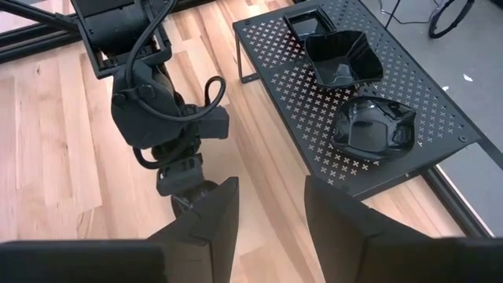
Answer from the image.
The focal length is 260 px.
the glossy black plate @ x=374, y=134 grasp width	0.09 metres
